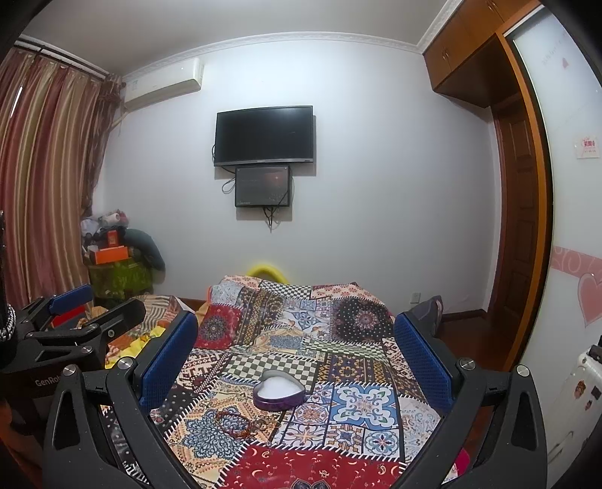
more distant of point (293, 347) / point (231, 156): Point (231, 156)
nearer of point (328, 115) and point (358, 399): Point (358, 399)
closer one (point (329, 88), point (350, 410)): Point (350, 410)
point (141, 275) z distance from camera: 1.6 meters
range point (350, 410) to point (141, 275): 1.8 meters
